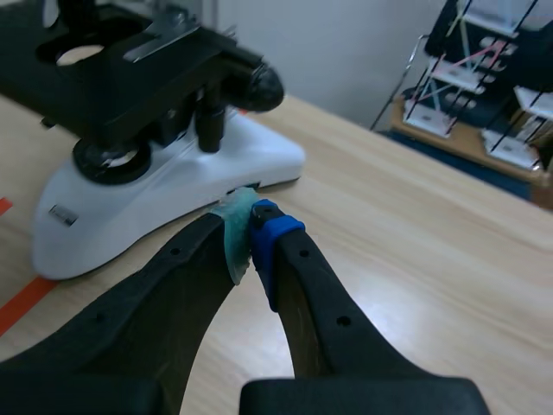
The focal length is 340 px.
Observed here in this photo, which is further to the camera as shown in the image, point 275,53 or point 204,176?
point 275,53

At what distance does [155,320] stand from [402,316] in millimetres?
324

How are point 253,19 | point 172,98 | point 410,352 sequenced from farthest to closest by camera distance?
point 253,19
point 410,352
point 172,98

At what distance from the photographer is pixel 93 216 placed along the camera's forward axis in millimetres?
278

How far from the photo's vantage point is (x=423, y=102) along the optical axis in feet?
3.833

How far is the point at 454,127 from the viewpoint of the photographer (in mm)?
1124

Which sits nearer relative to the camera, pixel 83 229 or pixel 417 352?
pixel 83 229

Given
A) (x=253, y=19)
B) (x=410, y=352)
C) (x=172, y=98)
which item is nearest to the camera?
(x=172, y=98)

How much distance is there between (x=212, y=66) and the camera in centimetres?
23.9

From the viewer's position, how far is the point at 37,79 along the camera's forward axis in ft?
0.605

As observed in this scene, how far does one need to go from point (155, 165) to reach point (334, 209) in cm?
21.7

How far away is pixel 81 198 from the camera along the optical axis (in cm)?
28.2

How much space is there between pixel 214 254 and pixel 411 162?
466 millimetres

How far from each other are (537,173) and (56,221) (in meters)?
1.220

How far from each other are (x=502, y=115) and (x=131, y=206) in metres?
1.221

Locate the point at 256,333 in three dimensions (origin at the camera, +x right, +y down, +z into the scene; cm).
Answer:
(-2.4, 11.6, 30.6)

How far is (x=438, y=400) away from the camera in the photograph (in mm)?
43

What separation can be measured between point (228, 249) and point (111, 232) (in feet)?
0.703

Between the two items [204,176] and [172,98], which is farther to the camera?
[204,176]

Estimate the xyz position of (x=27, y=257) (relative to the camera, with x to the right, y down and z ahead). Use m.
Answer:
(-0.235, 0.047, 0.307)

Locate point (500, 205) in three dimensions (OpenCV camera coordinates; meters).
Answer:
(0.319, -0.001, 0.489)

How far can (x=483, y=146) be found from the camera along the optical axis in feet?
3.551

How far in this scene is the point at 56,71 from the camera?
19.1 cm
